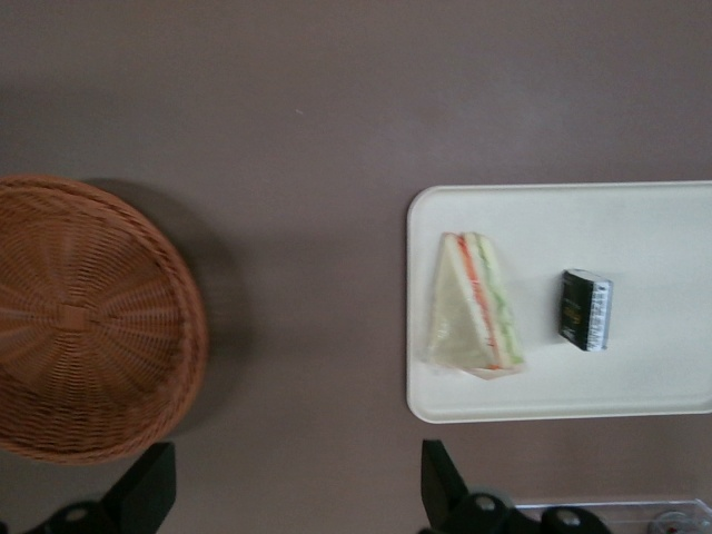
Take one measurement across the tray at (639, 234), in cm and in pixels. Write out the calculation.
True size ≈ 26.6 cm
Edge pixels: (557, 184), (562, 418)
Size in the image = √((562 − 557)² + (418 − 184)²) = 234 px
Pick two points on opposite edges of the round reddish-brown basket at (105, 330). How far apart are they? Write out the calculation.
True size ≈ 27.0 cm
Edge pixels: (104, 191), (104, 461)
Size in the image = 461 − 191 = 270 px
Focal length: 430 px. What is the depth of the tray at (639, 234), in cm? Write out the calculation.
Distance from the camera = focal length × true size / size in the image = 430 × 26.6 / 234 = 48.9 cm
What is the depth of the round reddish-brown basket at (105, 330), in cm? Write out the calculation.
Distance from the camera = focal length × true size / size in the image = 430 × 27.0 / 270 = 43.0 cm
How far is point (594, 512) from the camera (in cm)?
52.4
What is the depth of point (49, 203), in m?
0.41
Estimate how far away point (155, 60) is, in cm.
41.5
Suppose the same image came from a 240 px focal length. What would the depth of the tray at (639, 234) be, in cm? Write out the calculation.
Distance from the camera = focal length × true size / size in the image = 240 × 26.6 / 234 = 27.3 cm
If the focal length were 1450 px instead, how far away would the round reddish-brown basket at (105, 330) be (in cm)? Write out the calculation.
Distance from the camera = focal length × true size / size in the image = 1450 × 27.0 / 270 = 145.0 cm
